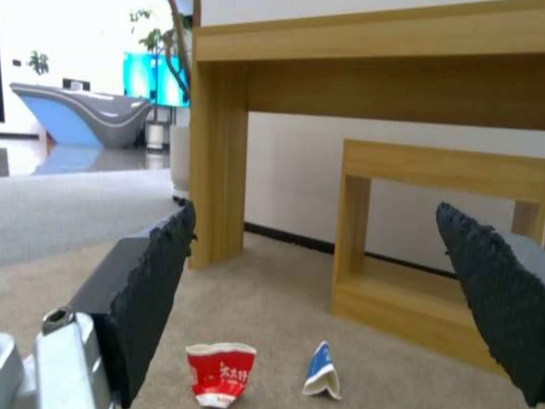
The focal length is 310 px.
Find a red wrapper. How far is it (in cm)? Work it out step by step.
Location: (220, 366)
Edges: (192, 375), (249, 375)
Apparent size = 249 - 192 = 57 px
Physical size ≈ 13.1 cm
Depth = focal length · physical size / apparent size = 310 · 13.1 / 57 = 71.2 cm
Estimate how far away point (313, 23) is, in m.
1.072
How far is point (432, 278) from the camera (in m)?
1.266
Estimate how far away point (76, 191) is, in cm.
256.9
